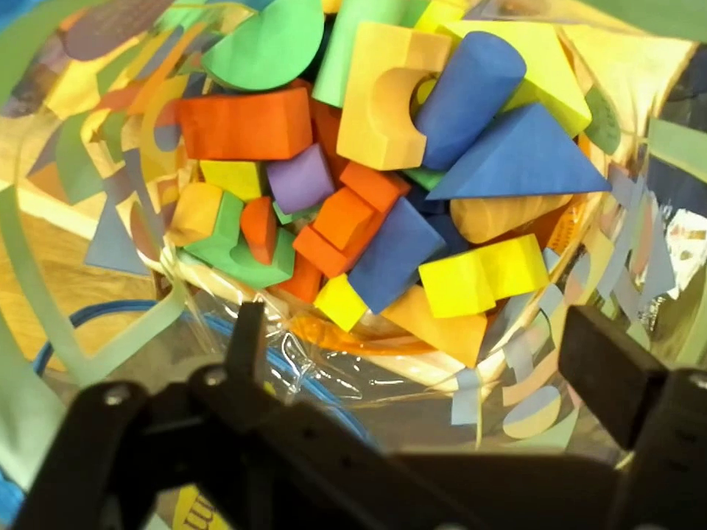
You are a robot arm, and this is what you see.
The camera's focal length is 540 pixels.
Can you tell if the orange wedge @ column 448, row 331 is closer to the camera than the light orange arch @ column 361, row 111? nope
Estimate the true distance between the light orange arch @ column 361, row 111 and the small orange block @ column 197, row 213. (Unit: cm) They're about 12.7 cm apart.
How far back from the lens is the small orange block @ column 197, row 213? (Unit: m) 0.351 m, roughly.
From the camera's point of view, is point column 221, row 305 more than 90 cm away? nope
